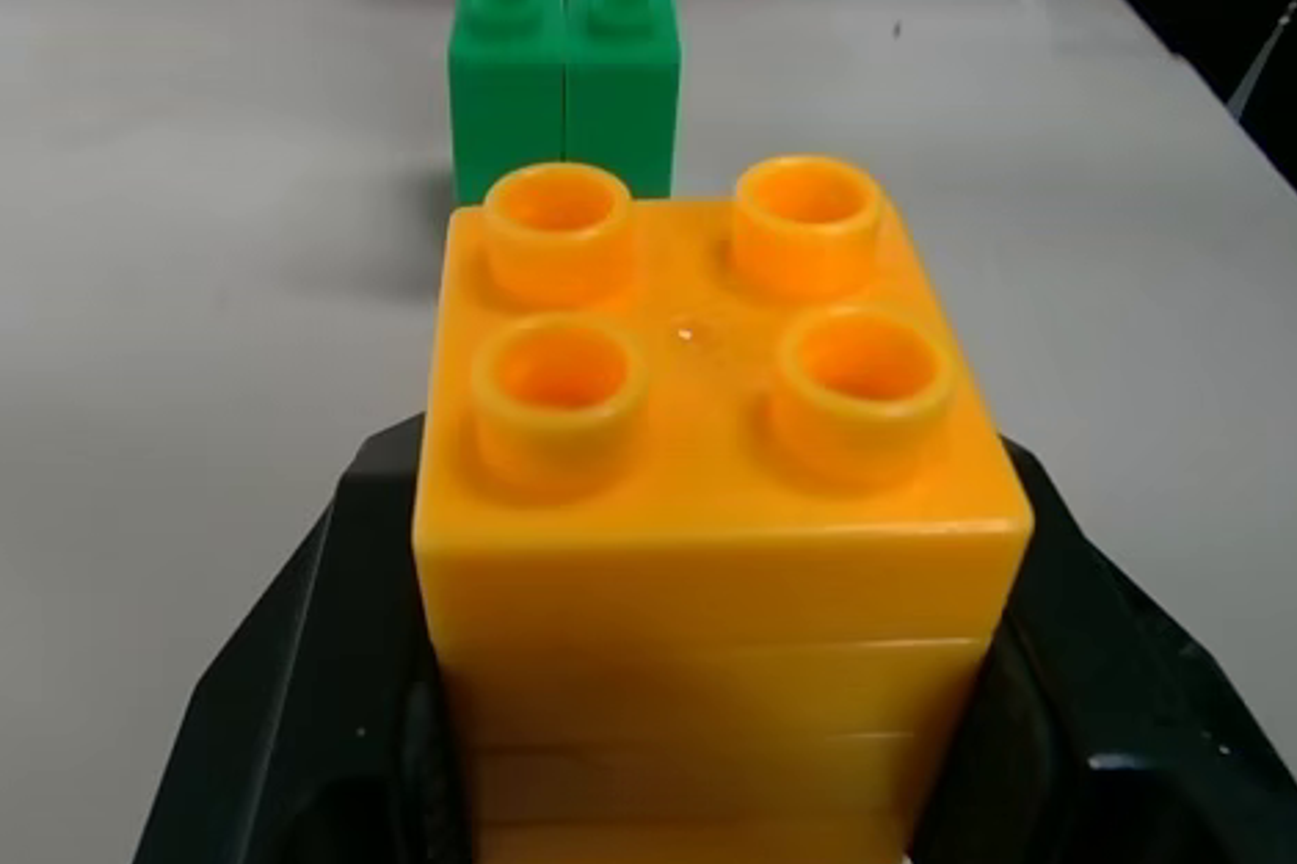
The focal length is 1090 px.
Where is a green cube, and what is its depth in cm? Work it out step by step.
Position in the image: (509, 40)
Opposite edges: (451, 67), (564, 67)
Size in the image = 564 - 451 = 113 px
True size: about 1.5 cm
Distance = focal length * true size / size in the image = 1090 * 1.5 / 113 = 14.5 cm
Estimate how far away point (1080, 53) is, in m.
0.224
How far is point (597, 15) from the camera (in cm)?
14.4
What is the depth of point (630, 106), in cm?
14.4
